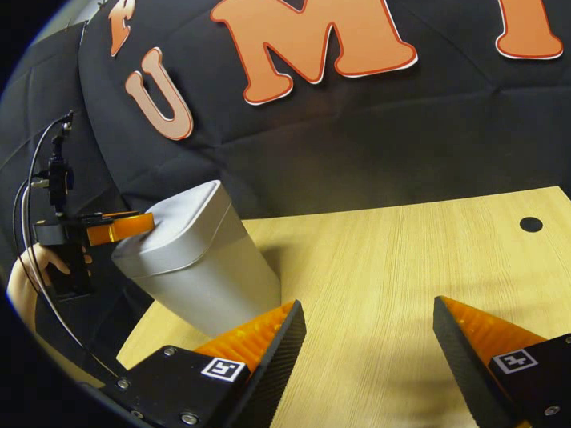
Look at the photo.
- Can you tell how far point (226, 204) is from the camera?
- Roughly 37.8 centimetres.
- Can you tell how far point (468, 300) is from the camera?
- Roughly 27.5 centimetres.
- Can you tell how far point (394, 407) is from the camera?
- Roughly 20.2 centimetres.
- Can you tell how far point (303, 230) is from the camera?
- Roughly 61.3 centimetres.
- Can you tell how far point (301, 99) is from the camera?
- Roughly 42.5 centimetres.
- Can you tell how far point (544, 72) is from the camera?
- Roughly 19.0 centimetres.
